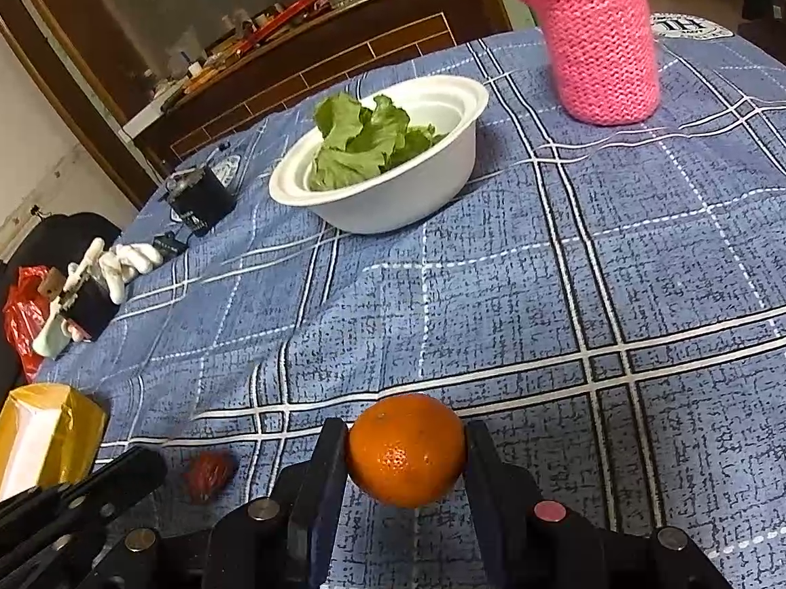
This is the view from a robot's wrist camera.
1. If you kept only the pixel columns with index above width / 2, would the date still be visible?
no
2. To swap the orange near [405, 450] and the date, which way should someone at the camera slide the orange near [405, 450], right or left?
left
3. Suppose the lens is sharp at the distance of the date. Is the orange near [405, 450] blurry from being behind the focus or in front of the focus?
in front of the focus
4. To focus on the orange near [405, 450] instead of the date, should a photographer set the lens farther or nearer?
nearer
